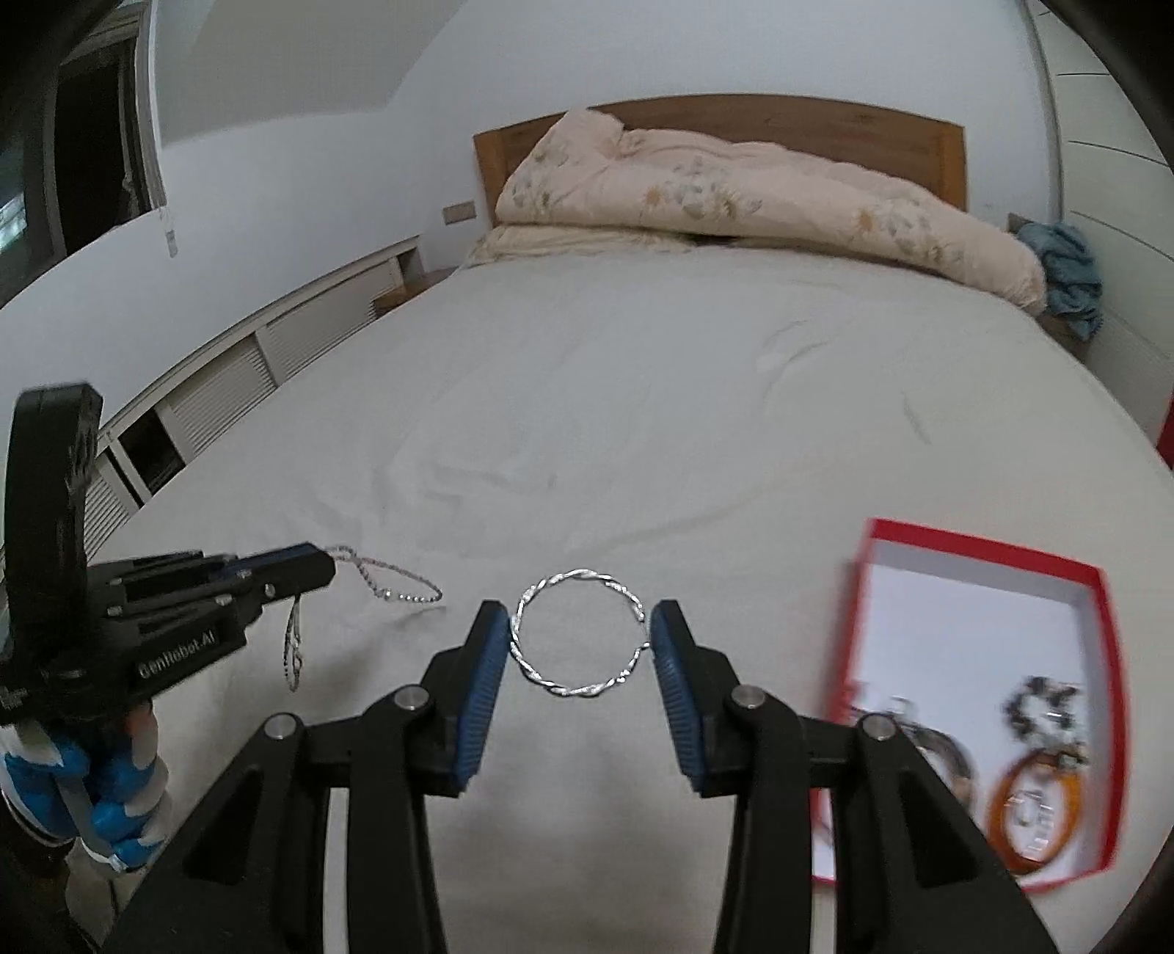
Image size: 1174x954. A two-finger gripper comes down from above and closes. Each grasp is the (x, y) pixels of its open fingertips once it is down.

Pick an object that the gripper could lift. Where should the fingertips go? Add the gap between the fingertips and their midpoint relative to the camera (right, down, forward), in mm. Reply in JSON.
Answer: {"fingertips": [[277, 649], [314, 644]], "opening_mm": 37, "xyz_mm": [-205, 110, 263]}

